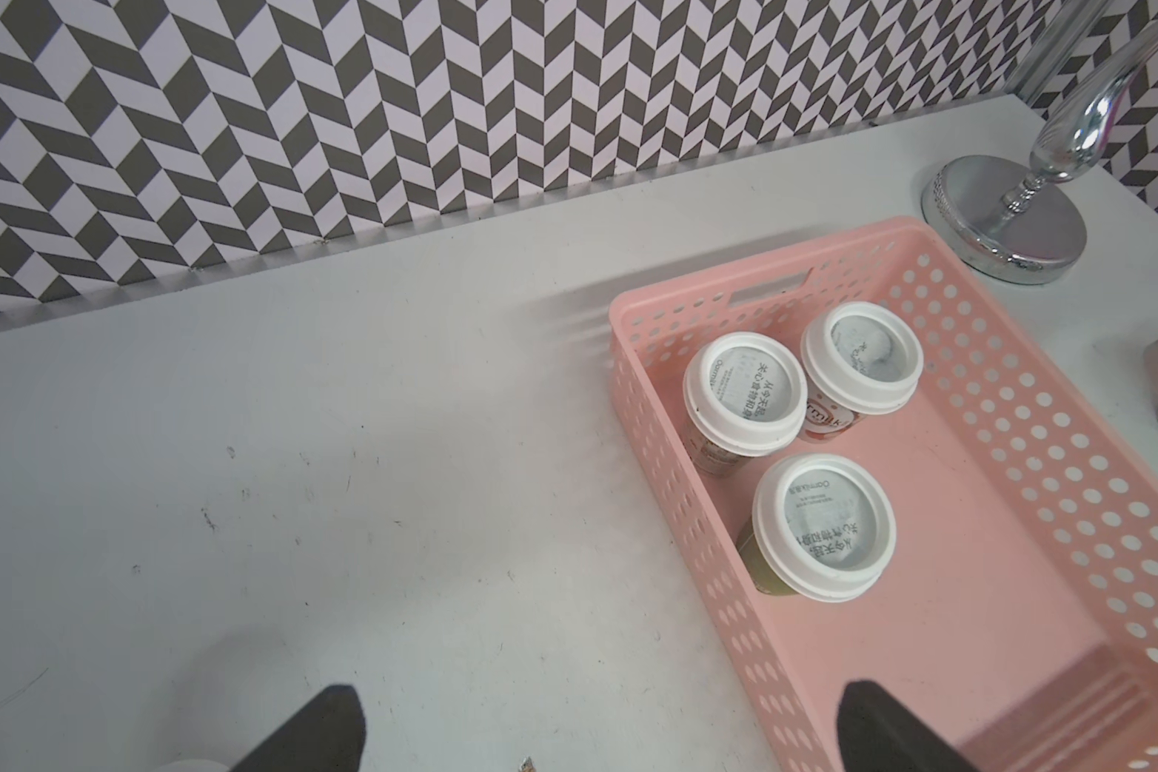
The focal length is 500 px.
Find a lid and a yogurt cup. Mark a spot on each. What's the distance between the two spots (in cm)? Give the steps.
Lid: at (743, 386), depth ≈ 29.9 cm
Yogurt cup: at (861, 351), depth ≈ 32.5 cm
Gap across the image ≈ 8.9 cm
Depth gap = 32.5 - 29.9 = 2.6 cm
Straight-line distance = √(gap across the image² + depth gap²) = √(8.9² + 2.6²) = 9.3 cm
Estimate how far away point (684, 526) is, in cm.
29.6
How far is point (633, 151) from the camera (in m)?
0.486
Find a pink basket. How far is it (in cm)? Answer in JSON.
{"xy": [1048, 616], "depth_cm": 32.1}
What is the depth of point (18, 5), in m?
0.259
